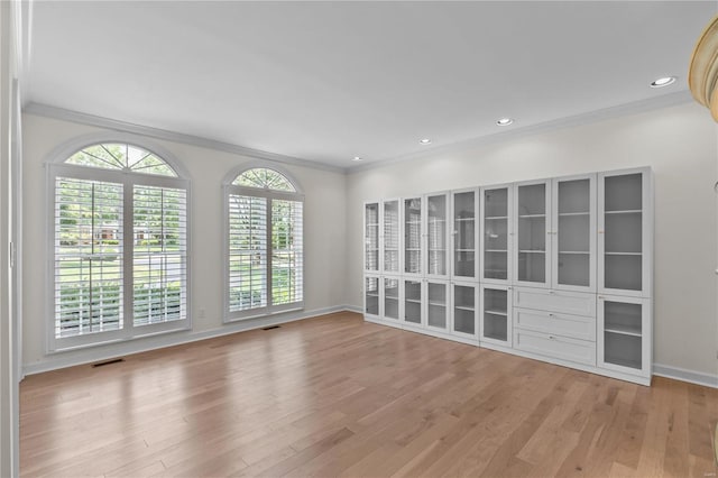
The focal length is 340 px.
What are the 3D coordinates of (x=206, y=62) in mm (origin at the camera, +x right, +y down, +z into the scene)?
(-1171, -1361, 2621)

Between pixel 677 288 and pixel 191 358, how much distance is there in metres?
4.96

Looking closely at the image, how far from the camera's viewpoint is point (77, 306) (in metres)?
3.56

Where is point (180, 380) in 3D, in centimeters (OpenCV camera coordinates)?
(-167, 133, 318)

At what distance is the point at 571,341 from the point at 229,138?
4690mm

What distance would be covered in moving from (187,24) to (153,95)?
4.31 feet

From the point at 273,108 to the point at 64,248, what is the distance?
258 centimetres

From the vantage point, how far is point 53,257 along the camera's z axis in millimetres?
3420

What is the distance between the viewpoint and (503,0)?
1.98 metres

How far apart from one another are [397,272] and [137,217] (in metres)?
3.49

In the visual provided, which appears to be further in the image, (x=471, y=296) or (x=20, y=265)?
(x=471, y=296)

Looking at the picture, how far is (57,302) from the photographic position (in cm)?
345

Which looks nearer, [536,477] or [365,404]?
[536,477]

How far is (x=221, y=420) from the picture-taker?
2.48 meters

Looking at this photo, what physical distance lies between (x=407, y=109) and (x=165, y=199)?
3.10 m

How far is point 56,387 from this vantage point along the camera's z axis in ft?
9.98

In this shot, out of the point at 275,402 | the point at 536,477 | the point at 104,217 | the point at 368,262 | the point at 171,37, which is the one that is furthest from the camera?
the point at 368,262

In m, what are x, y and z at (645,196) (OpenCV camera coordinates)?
(2.60, -0.38, 3.09)

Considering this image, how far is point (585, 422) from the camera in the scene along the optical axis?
8.00 feet

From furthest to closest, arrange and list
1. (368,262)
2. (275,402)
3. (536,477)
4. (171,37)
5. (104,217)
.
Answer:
(368,262), (104,217), (275,402), (171,37), (536,477)

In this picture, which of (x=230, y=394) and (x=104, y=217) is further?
(x=104, y=217)

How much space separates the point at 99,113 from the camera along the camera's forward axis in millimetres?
3611

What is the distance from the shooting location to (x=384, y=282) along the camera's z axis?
17.6 ft
